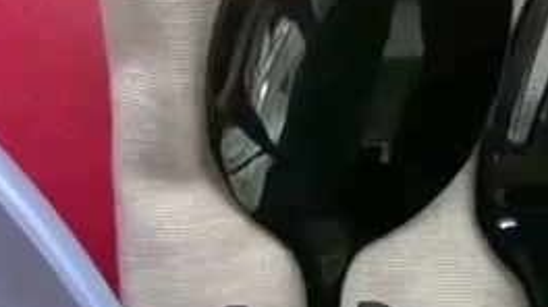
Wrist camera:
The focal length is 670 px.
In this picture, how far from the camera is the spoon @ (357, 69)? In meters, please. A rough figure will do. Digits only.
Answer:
0.10
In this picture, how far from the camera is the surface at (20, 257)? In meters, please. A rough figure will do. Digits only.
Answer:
0.11
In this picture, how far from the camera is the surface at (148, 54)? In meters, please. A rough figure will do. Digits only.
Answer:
0.10
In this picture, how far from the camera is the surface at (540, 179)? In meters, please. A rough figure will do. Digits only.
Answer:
0.10
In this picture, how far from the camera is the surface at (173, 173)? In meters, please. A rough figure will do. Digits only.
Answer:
0.11
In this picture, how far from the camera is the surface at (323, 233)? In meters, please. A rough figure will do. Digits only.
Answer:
0.11
